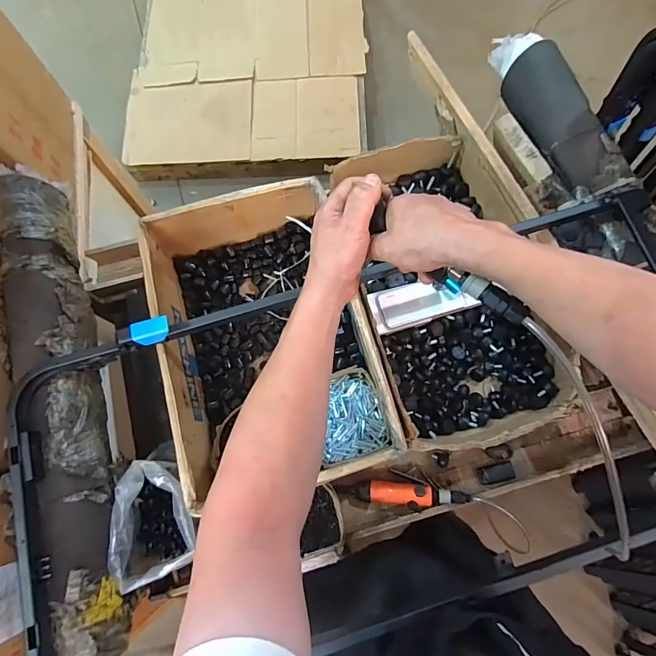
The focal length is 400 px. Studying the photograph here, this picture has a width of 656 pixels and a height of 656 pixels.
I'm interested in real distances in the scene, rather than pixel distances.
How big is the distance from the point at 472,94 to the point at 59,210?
6.115 feet

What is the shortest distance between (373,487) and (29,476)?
560 mm

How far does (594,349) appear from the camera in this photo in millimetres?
323

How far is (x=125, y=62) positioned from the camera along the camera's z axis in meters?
2.085

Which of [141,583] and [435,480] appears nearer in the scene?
[141,583]

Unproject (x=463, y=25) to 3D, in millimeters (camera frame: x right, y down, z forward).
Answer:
(680, -1521, 2032)

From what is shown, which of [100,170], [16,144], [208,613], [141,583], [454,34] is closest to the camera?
[208,613]

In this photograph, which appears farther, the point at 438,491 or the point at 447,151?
the point at 447,151

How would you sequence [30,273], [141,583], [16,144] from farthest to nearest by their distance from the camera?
[16,144]
[30,273]
[141,583]

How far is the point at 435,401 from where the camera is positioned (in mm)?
777

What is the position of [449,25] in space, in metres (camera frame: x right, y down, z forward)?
(0.618, -1.534, 2.047)

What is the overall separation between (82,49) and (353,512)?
2500mm

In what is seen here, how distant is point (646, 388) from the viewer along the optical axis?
30.1cm

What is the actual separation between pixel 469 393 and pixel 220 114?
1562 millimetres

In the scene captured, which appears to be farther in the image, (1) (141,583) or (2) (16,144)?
(2) (16,144)

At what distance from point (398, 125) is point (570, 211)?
130.1 centimetres

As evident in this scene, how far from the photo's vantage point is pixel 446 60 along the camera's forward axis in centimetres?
199.2

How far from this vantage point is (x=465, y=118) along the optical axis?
2.581ft

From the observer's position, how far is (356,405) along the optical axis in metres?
0.737

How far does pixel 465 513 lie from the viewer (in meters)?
1.254

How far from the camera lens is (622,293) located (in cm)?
30.5

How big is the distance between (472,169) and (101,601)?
0.990m

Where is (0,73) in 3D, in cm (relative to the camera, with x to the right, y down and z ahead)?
(-62.4, -48.4, 77.0)
